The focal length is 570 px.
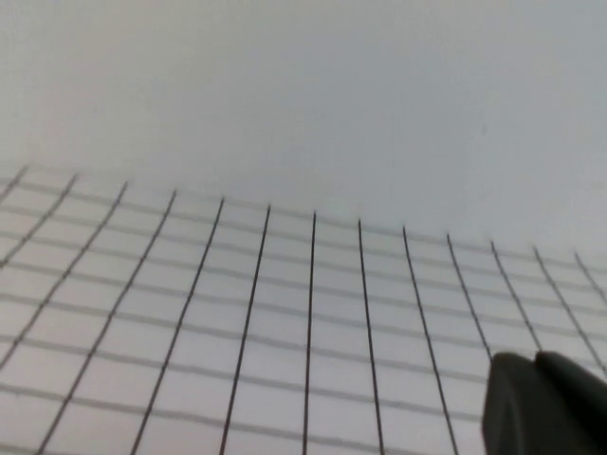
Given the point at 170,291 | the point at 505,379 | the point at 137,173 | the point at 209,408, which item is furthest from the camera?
the point at 137,173

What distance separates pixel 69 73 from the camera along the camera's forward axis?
0.526 metres

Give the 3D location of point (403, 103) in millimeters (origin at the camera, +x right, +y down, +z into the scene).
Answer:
(103, -124, 546)

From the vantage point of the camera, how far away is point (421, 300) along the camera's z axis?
0.517 meters

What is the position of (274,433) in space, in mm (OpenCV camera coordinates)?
(-13, 126, 360)

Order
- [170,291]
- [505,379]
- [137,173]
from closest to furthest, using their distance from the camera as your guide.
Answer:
[505,379] → [170,291] → [137,173]

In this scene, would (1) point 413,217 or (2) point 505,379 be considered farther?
(1) point 413,217

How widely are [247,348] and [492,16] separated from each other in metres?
0.353

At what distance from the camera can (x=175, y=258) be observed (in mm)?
495

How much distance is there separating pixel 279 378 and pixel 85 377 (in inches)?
5.01

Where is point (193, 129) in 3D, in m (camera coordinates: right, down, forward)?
(-0.099, -0.102, 0.557)

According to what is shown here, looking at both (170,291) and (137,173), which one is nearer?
(170,291)

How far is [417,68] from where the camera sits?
0.528 m

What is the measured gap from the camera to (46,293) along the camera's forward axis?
425 millimetres

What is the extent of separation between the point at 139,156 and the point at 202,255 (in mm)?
137

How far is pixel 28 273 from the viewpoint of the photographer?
17.31 inches

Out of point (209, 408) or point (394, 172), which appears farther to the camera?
point (394, 172)

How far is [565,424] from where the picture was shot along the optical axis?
0.086 m

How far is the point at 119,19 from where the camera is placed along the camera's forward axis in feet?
1.642

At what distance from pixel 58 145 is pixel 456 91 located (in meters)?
0.387

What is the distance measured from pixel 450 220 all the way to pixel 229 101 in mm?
264

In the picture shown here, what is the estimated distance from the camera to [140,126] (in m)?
0.554

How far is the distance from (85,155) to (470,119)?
1.244ft
